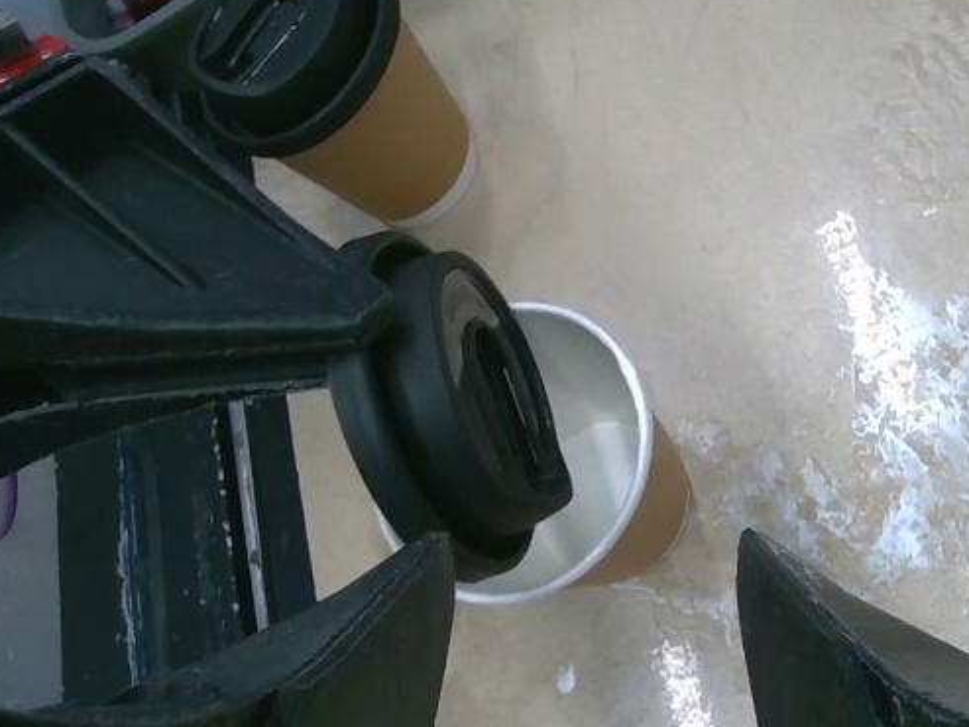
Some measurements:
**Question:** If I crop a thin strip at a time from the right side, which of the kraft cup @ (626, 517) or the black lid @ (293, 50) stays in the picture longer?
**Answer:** the black lid

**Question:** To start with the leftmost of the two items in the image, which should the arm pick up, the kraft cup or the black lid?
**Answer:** the black lid

